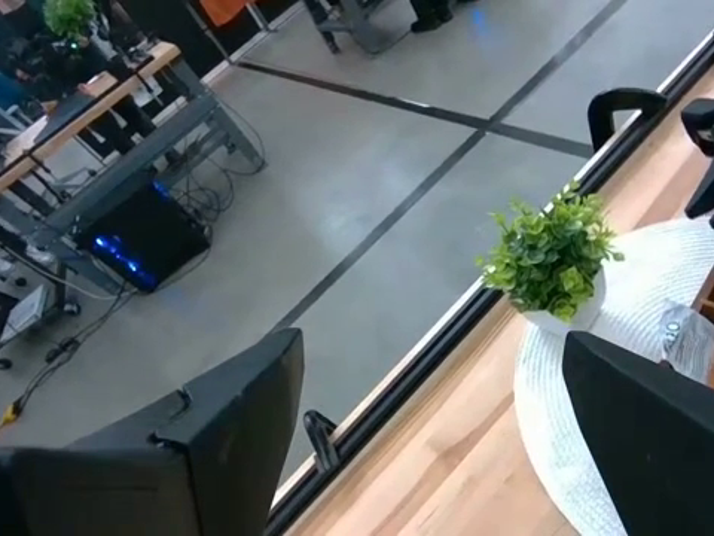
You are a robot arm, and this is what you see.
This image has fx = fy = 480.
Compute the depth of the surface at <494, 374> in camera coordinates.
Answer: Around 49.8 cm
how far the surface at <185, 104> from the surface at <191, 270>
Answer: Around 93.3 cm
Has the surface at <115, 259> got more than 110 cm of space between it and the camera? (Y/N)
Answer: Y
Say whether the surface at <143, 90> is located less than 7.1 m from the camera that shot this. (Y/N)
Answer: Y
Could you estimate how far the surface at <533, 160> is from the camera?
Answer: Around 204.3 cm
